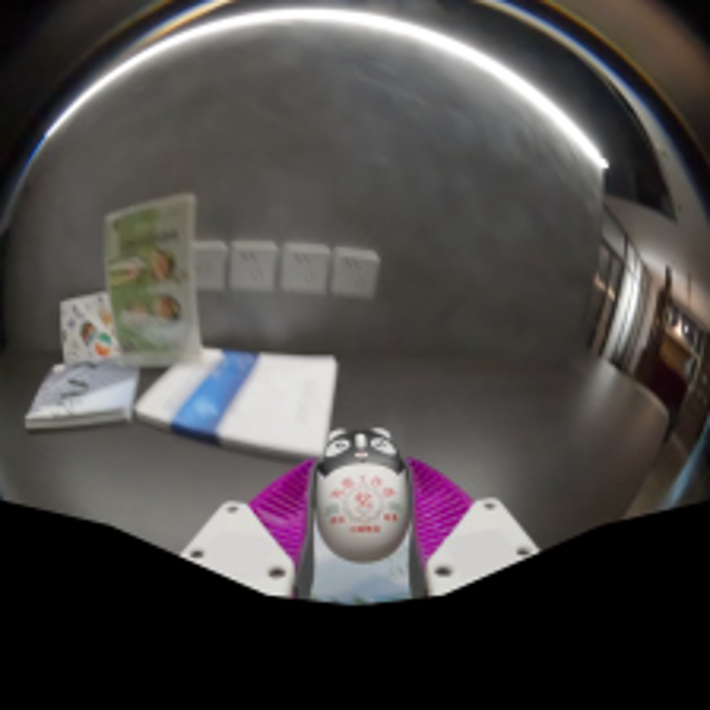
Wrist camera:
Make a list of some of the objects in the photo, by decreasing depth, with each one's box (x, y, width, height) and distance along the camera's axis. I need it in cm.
white wall socket: [330, 247, 50, 51]; 55.4 cm
white wall socket: [282, 244, 48, 51]; 52.4 cm
white wall socket: [231, 241, 48, 51]; 49.6 cm
white wall socket: [193, 241, 35, 51]; 46.6 cm
white box with blue band: [136, 349, 200, 107]; 40.2 cm

